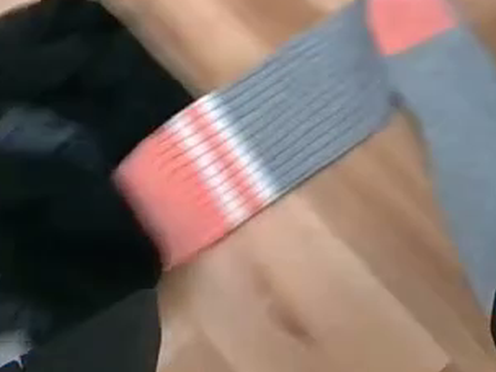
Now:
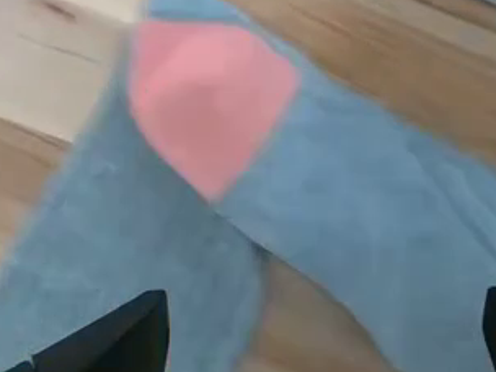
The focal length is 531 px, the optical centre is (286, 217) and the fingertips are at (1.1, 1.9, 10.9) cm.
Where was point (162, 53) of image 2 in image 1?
out of view
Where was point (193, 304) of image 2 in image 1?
[349, 106]
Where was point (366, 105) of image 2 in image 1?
[484, 53]
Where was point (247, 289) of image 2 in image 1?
[378, 111]
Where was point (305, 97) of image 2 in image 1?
[454, 33]
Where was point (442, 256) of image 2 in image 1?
[492, 132]
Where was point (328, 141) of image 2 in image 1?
[456, 59]
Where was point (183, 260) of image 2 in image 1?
[357, 81]
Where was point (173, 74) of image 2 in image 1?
out of view
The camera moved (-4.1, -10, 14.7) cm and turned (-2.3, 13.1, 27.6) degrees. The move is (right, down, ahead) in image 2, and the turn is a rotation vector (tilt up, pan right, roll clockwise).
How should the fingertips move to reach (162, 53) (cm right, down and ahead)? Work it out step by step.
Match in image 1: out of view, so can't triangulate
Depth ≈ 16.2 cm
Right of the camera = (x - centre x) × depth / focal length = (162 - 286) × 16.2 / 531 = -3.8 cm
Down from the camera = (y - centre y) × depth / focal length = (53 - 217) × 16.2 / 531 = -5.0 cm
Offset = (right, down, depth) - fingertips = (-3.8, -5.0, 16.2) - (1.1, 1.9, 10.9) = (-4.9, -6.9, 5.3) cm
Between the fingers? no
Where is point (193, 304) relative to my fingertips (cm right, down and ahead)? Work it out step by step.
Match in image 1: (349, 106)
Lens distortion: small
With the camera's turn undone = (349, 106) rotated by (2.3, -13.1, -27.6) degrees = (167, 95)
Disparity in y = 95 - 304 = -209 px
Pixels from centre = 95 - 217 = -122 px
Depth = (focal length × move down - pixels from centre × move ahead) / disparity = (531 × (-10) - (-122) × 14.7) / (-209) = (-5310 - (-1793.4)) / (-209) = -3516.6 / (-209) = 16.8 cm
Right of the camera = (x - centre x) × depth / focal length = (193 - 286) × 16.8 / 531 = -2.9 cm
Down from the camera = (y - centre y) × depth / focal length = (304 - 217) × 16.8 / 531 = 2.8 cm
Offset = (right, down, depth) - fingertips = (-2.9, 2.8, 16.8) - (1.1, 1.9, 10.9) = (-4.0, 0.9, 5.9) cm
Between the fingers? no
